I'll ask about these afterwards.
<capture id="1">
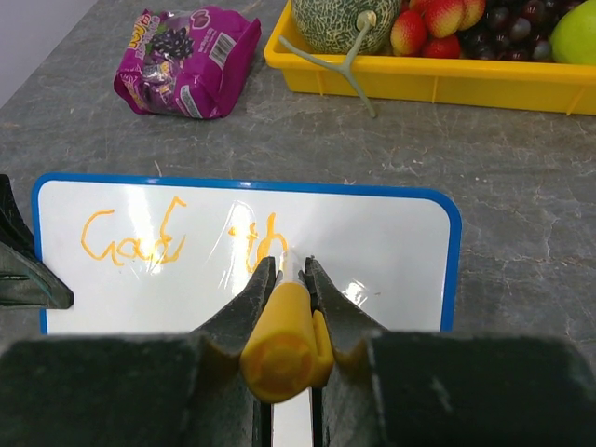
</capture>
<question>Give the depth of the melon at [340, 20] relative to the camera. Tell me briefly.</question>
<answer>The camera is 36.6 cm from the melon at [340, 20].</answer>
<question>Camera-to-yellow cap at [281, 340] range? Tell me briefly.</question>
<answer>Around 6.7 cm.</answer>
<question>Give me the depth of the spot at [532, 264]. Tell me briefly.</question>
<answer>30.2 cm.</answer>
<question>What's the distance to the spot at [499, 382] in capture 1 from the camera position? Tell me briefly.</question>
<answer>About 3.2 cm.</answer>
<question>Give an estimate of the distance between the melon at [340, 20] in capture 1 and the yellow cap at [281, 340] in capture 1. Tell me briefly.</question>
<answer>~37.8 cm</answer>
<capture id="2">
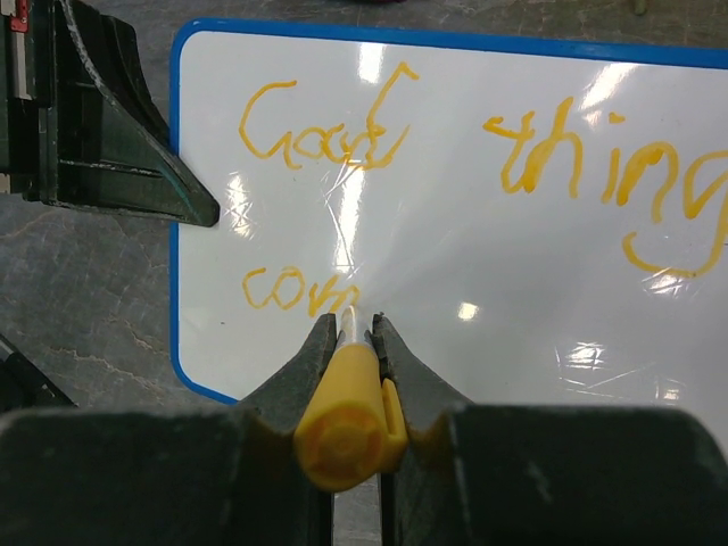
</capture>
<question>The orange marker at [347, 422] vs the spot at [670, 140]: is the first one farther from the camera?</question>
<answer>nope</answer>
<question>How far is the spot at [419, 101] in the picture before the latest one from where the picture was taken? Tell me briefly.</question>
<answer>I'd say 40.1 cm.</answer>
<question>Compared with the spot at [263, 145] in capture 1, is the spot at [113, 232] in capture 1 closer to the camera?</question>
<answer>yep</answer>
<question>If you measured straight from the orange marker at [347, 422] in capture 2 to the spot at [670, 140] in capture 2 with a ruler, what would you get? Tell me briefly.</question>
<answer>Around 16.9 cm, point to point.</answer>
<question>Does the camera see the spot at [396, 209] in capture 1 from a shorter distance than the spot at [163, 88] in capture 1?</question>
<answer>yep</answer>
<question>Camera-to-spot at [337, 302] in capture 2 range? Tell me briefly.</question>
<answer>The spot at [337, 302] in capture 2 sits about 22.5 cm away.</answer>
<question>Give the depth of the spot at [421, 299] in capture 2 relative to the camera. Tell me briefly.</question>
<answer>22.1 cm from the camera.</answer>
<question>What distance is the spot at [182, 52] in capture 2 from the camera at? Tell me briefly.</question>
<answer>Depth: 22.1 cm.</answer>
